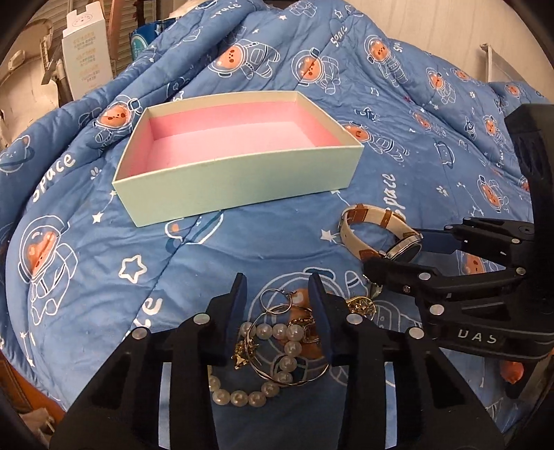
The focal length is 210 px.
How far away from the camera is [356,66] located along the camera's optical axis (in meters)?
0.338

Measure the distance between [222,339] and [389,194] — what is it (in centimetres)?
20.5

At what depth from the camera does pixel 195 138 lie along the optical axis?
0.771 ft

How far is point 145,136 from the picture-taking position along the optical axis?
0.630 feet

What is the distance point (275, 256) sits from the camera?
145mm

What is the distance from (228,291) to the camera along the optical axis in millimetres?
125

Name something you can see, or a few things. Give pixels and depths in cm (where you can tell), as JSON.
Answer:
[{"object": "pearl bracelet", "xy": [289, 364]}, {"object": "white carton", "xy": [87, 59]}, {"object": "pale green box", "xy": [239, 177], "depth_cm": 14.7}]

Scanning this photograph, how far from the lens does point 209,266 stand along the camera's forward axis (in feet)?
0.443

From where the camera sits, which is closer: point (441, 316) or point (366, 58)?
point (441, 316)

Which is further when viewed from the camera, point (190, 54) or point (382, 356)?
point (190, 54)

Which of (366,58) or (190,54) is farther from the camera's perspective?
(366,58)

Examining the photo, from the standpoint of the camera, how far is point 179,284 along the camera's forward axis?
124 millimetres

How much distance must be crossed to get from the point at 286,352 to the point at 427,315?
0.074 metres

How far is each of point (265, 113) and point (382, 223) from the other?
20.4 cm

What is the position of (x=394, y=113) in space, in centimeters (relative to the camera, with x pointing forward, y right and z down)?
(35.6, 25.1, -23.3)

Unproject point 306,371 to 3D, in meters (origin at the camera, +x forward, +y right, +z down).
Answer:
(0.098, 0.017, 0.083)

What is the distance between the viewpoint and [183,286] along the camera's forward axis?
4.85 inches

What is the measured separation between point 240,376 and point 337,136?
21.3 cm
